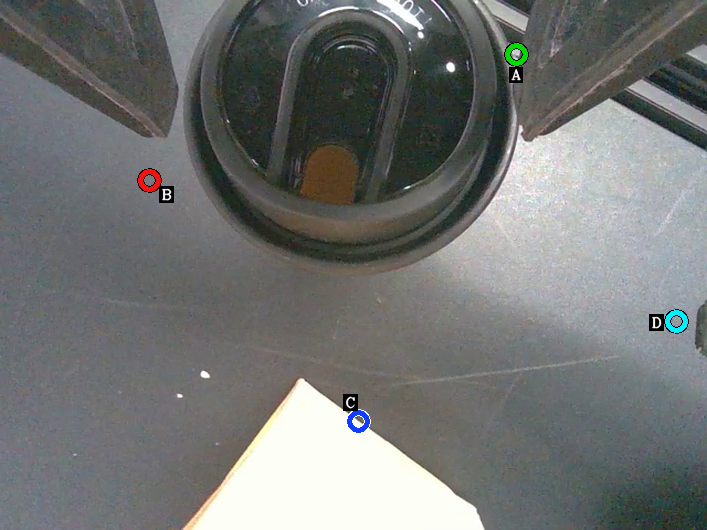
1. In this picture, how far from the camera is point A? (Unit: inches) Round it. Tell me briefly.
Somewhere near 9 inches.
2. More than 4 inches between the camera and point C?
yes
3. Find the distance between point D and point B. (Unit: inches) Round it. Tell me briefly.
Somewhere around 11 inches.
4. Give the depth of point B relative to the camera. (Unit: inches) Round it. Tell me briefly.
Somewhere near 9 inches.
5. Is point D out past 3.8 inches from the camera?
yes
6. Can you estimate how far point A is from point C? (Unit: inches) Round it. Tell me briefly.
Close to 8 inches.
